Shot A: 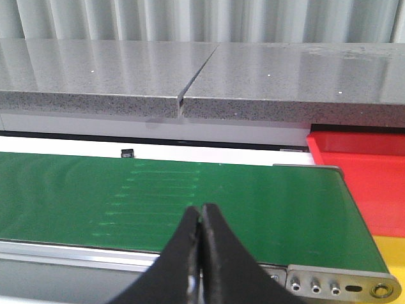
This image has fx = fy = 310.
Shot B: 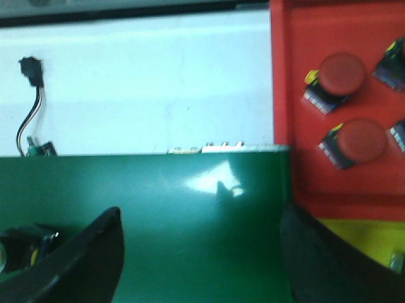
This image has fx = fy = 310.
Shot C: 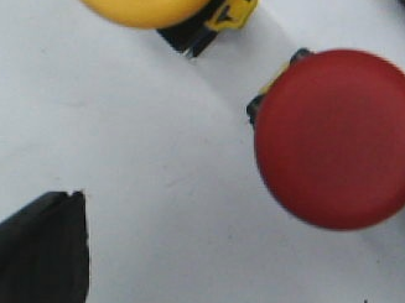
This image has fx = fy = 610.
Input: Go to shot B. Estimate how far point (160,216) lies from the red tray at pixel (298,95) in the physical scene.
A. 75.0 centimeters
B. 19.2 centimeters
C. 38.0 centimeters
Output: B
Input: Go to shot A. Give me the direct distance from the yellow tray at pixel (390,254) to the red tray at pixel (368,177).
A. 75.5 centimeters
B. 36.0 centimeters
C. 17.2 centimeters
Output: C
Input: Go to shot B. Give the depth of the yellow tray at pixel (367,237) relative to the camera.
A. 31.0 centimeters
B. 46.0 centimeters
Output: A
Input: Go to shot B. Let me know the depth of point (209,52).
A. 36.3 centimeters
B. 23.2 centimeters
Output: A
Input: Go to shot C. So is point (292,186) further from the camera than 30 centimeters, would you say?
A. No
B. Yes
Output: A
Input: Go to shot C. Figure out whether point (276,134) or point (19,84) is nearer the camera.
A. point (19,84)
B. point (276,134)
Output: B
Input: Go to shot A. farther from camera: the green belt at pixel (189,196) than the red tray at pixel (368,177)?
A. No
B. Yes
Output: A
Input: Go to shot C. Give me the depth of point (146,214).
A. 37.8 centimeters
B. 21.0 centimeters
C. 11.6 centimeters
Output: B
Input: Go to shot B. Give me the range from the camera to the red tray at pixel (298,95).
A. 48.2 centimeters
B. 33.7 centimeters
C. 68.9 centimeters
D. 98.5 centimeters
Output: B
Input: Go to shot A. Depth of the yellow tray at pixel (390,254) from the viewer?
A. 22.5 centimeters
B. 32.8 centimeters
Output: B
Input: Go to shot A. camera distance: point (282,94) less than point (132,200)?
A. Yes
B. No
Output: B
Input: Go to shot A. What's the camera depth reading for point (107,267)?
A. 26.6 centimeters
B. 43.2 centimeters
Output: A
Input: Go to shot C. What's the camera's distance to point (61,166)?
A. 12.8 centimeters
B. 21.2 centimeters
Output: B
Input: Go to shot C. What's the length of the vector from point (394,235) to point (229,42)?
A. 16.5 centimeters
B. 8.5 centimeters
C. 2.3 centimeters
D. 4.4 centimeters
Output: B
